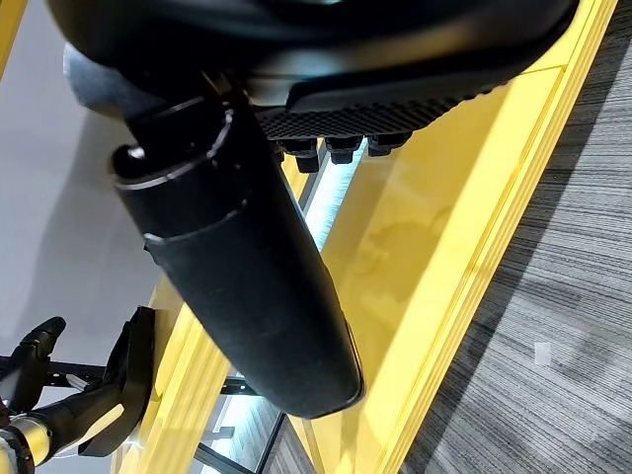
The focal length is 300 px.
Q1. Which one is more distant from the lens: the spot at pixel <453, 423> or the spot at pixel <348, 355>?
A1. The spot at pixel <453, 423>

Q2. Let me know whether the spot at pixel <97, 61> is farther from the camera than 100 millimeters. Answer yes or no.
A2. No

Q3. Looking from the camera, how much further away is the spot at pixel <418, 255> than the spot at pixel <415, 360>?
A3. Roughly 70 millimeters

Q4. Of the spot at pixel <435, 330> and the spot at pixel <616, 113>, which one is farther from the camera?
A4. The spot at pixel <616, 113>

